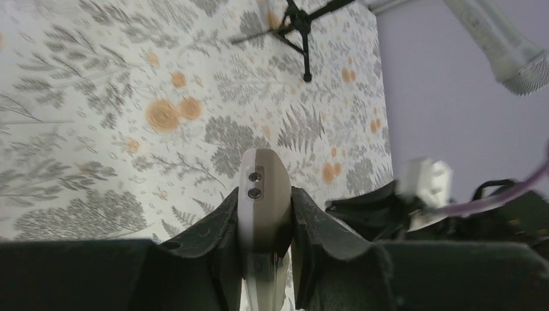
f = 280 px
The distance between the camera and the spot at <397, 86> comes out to 868 millimeters.
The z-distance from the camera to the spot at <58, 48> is 265 millimeters.
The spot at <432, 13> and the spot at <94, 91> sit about 882 millimeters from each other.
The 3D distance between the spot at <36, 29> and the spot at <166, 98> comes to 130 millimeters.
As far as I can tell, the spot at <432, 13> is 788 millimeters from the camera.
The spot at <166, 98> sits 341 millimeters from the camera.
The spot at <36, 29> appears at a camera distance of 255 millimeters.
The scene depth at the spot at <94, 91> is 284 millimeters.
